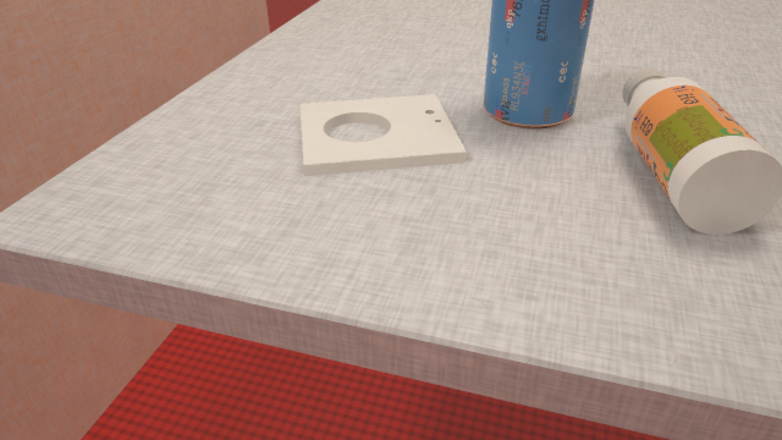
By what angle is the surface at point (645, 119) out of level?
approximately 68 degrees

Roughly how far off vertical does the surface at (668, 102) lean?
approximately 58 degrees

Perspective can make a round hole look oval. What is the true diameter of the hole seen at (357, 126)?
approximately 46 millimetres

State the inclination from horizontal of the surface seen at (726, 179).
approximately 90 degrees

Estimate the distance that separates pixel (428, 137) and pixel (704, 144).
approximately 163 millimetres

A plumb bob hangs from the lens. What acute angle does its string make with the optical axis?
approximately 55 degrees

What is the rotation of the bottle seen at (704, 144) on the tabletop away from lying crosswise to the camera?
approximately 88 degrees

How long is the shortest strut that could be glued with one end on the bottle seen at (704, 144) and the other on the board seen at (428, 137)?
approximately 102 millimetres

